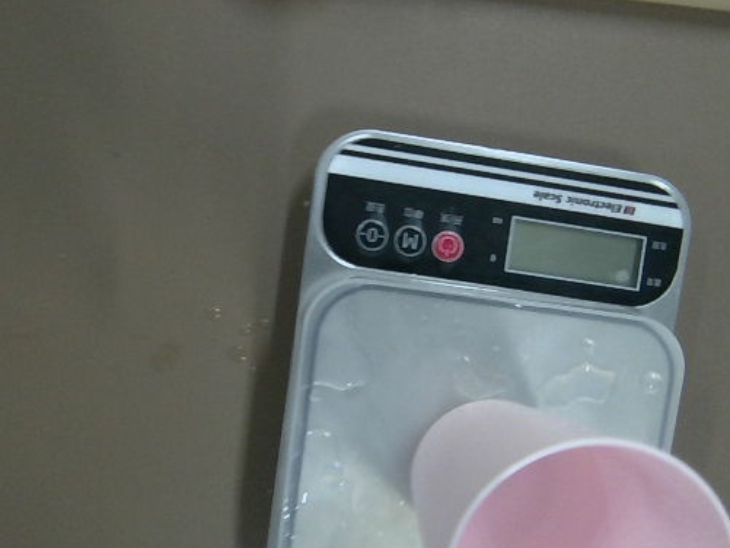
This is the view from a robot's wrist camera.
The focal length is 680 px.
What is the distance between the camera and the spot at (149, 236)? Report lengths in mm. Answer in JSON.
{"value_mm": 262}
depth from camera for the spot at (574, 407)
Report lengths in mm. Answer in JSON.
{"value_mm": 253}
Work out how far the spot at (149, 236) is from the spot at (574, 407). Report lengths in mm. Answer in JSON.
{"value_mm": 174}
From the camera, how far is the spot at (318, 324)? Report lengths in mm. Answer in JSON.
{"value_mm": 237}
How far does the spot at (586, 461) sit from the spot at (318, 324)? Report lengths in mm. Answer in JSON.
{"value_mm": 100}
